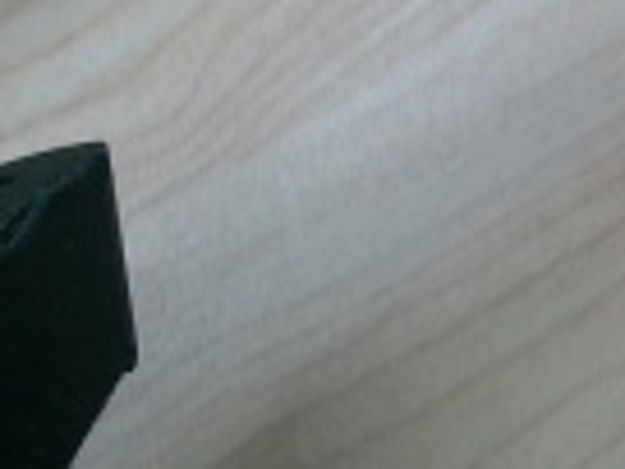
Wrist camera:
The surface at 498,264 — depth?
12.6 centimetres

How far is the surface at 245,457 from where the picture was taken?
12.2 centimetres

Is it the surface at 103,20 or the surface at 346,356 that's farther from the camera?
The surface at 103,20

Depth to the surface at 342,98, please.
13.7 centimetres

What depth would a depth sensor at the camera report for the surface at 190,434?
12.4 centimetres

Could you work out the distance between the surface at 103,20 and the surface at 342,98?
3.6 centimetres

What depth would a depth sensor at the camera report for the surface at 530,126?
13.2 centimetres

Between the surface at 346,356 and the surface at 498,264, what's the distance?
2.2 centimetres

